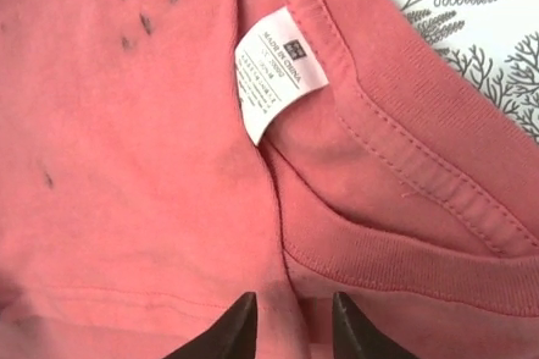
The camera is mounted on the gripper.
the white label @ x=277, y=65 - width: 2.4 centimeters
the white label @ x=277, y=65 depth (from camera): 13.6 centimeters
